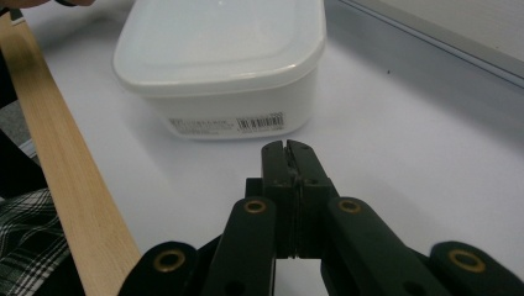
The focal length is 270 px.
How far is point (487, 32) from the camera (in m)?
0.17
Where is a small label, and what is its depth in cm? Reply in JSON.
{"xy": [261, 123], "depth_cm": 16.1}
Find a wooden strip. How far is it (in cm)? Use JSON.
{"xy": [106, 255], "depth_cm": 17.7}
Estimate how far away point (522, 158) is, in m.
0.15
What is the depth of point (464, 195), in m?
0.14
